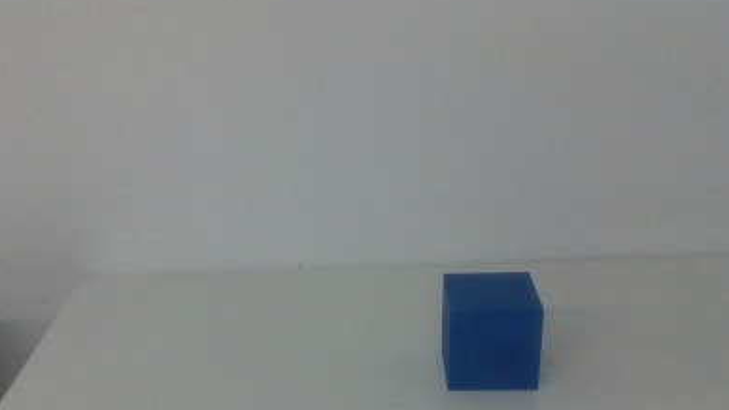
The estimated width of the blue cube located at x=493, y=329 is 5 centimeters.
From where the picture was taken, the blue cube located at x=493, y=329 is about 46 centimeters away.
